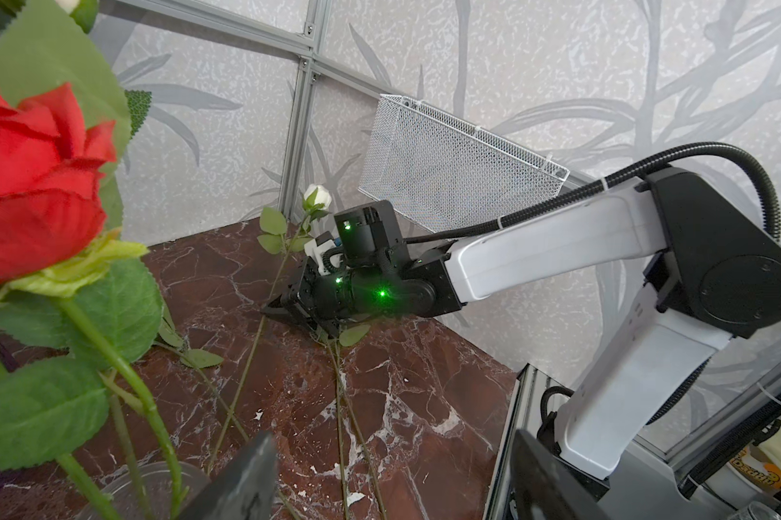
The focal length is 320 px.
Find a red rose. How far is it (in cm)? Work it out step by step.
Pixel: (17, 162)
Opposite edges: (24, 100), (24, 274)
Size in the image = 274 - 100 = 174 px
Actual size ≈ 5.3 cm
Distance = focal length · actual size / size in the image = 320 · 5.3 / 174 = 9.7 cm
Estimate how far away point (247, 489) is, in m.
0.077
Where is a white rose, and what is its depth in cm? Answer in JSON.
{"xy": [318, 199], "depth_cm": 51.4}
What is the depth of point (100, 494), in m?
0.164
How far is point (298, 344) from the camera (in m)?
0.549
